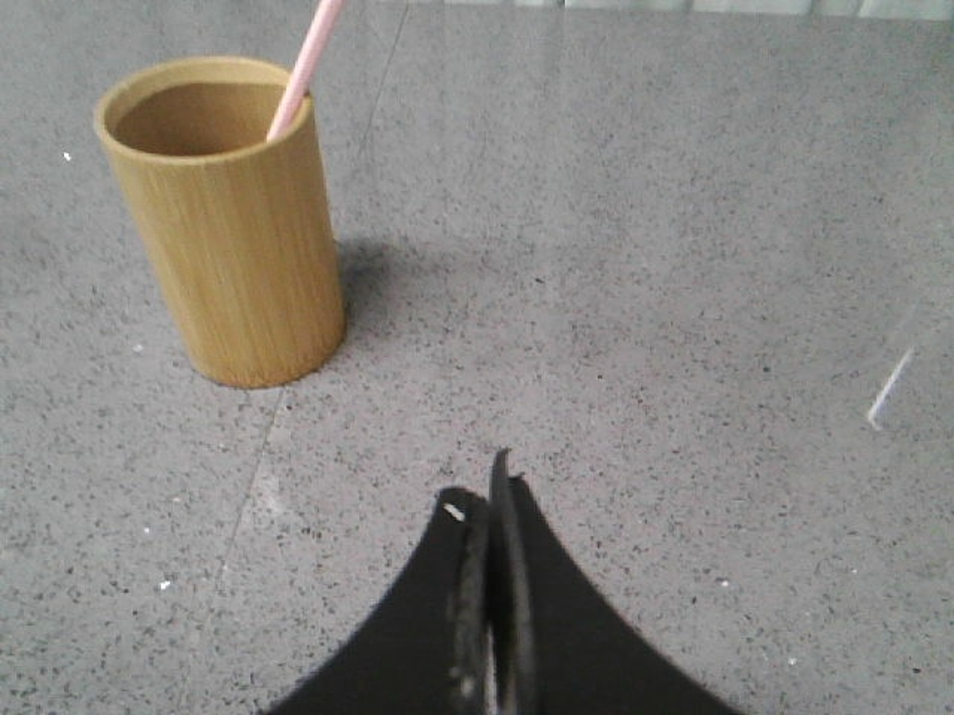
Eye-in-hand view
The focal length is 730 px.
Input: As seen by the hand camera, should the hand move up or down to line up on the holder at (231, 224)?
a) up
b) down
Output: a)
Input: Is the holder beyond where the jaws end up after a 42 cm advance along their pointing direction?
a) Yes
b) No
Output: b)
Input: where's the chopstick from the tool tip, lateral vertical and depth
a) right 7 cm; down 7 cm; forward 21 cm
b) left 7 cm; up 7 cm; forward 21 cm
c) right 7 cm; up 7 cm; forward 21 cm
d) left 7 cm; down 7 cm; forward 21 cm
Output: b)
Input: If the gripper were to line up with the holder, would it shift left or right?
a) left
b) right
Output: a)
